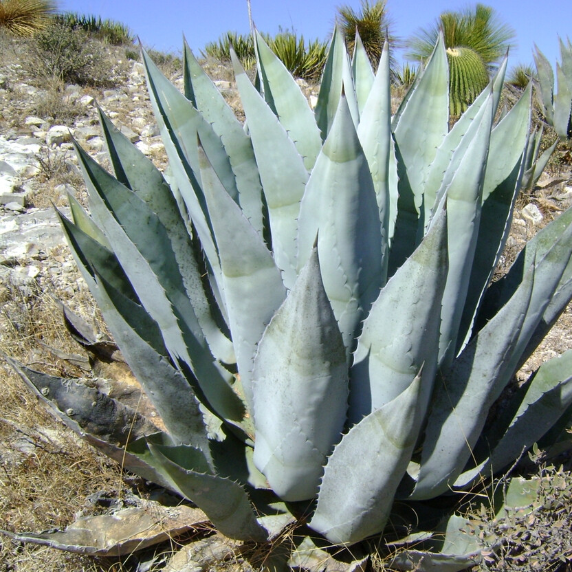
Roughly how far is the blue-gray agave leaf at <242, 271> from the agave rosette at <333, 300> in the actual scene? (in m) Tell me briefly.
Answer: Around 0.23 m.
